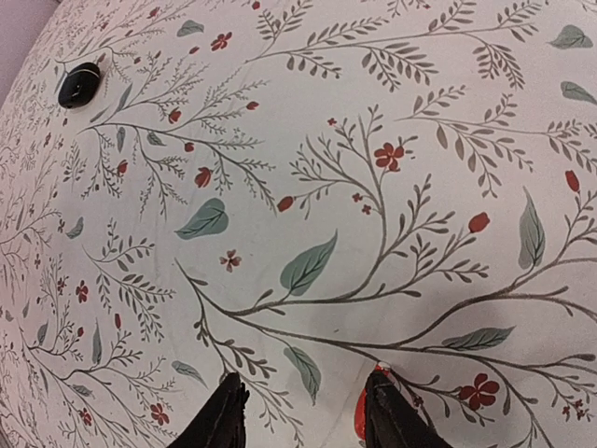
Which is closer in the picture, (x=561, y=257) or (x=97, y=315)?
(x=561, y=257)

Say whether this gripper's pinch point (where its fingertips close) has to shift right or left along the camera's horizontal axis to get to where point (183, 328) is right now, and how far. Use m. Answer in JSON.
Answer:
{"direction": "left", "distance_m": 0.061}

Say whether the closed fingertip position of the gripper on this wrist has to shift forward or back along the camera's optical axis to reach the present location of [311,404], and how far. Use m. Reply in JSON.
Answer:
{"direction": "forward", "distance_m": 0.028}

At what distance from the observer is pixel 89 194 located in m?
0.205

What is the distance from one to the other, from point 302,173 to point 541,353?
0.131 meters

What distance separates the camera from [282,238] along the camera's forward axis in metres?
0.142

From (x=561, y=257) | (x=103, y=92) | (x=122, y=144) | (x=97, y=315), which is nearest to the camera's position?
(x=561, y=257)

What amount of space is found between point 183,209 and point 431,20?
17.1 cm

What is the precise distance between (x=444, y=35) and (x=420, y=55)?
21 millimetres

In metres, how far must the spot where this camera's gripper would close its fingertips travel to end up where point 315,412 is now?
0.040

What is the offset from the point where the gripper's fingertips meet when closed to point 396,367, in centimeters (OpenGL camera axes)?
(3.7, -0.5, -2.0)

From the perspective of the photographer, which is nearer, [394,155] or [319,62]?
[394,155]

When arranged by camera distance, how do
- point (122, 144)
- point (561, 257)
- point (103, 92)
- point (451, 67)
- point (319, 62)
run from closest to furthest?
1. point (561, 257)
2. point (451, 67)
3. point (319, 62)
4. point (122, 144)
5. point (103, 92)

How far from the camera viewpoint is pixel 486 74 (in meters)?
0.123

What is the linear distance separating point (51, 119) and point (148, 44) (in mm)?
161

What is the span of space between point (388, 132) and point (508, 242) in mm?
70

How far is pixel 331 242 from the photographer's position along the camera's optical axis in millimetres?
134

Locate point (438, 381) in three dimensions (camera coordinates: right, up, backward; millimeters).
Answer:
(55, -62, -106)

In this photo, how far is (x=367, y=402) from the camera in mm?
92

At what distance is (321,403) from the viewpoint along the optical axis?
12.0 centimetres

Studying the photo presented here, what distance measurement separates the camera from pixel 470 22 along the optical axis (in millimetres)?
130

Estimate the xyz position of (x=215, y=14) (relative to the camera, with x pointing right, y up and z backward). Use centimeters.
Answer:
(-6.3, 15.6, -19.9)

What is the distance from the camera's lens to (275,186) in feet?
0.487

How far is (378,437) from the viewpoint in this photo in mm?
78

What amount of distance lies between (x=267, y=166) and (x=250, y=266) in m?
0.048

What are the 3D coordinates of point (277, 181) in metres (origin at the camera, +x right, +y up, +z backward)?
(-0.010, 0.019, -0.149)

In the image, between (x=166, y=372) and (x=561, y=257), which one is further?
(x=166, y=372)
